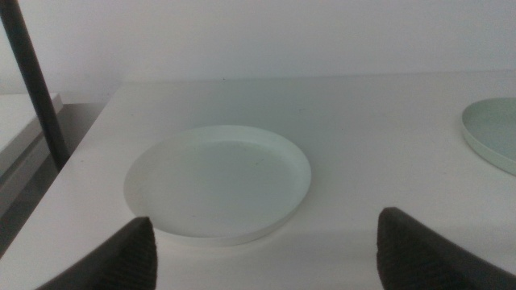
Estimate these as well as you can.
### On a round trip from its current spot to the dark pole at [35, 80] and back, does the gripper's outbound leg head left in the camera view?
yes

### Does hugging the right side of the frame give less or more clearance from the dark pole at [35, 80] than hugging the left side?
more

